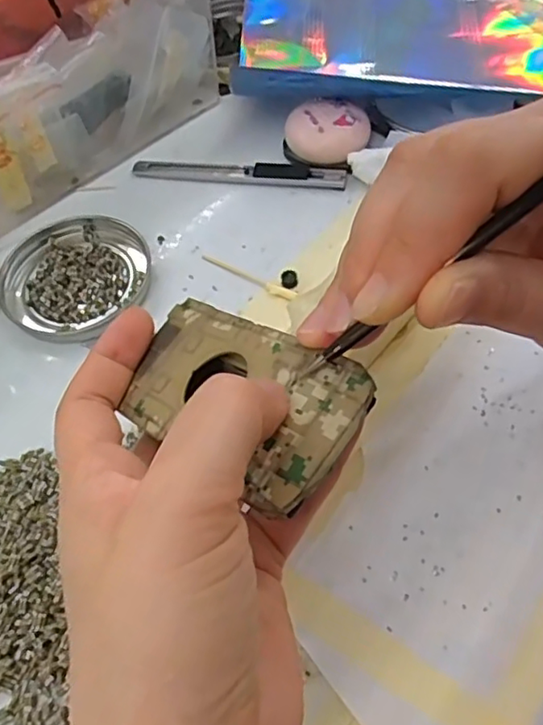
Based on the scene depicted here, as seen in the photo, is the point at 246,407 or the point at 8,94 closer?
the point at 246,407

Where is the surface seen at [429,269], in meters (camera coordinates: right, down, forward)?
(0.037, -0.022, 0.145)

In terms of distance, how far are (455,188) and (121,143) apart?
28.4 centimetres

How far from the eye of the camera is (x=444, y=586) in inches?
9.14

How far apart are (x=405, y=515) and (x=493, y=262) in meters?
0.130

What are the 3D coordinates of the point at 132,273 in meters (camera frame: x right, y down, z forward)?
(-0.075, -0.047, 0.324)

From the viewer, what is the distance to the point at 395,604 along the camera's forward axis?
22.9 cm

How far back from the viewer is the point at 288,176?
0.354 metres

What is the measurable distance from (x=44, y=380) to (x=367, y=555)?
172 mm

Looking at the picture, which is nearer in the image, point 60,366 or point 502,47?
point 60,366

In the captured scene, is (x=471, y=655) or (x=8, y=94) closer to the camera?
(x=471, y=655)

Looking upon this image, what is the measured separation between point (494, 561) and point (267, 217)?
0.690 ft

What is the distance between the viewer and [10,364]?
30.0 centimetres

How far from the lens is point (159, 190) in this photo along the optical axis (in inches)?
14.22

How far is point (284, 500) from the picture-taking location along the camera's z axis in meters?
0.157

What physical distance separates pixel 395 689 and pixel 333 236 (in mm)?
219

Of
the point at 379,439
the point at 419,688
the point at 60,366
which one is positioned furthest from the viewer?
the point at 60,366

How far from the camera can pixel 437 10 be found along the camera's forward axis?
0.411 m

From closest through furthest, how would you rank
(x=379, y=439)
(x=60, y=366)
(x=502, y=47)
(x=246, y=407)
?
1. (x=246, y=407)
2. (x=379, y=439)
3. (x=60, y=366)
4. (x=502, y=47)

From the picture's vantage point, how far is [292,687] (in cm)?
15.1

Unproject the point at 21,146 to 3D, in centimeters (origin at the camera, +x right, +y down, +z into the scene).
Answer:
(-13.5, -11.6, 32.6)

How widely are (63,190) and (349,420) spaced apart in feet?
0.907

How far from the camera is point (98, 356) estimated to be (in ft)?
0.682
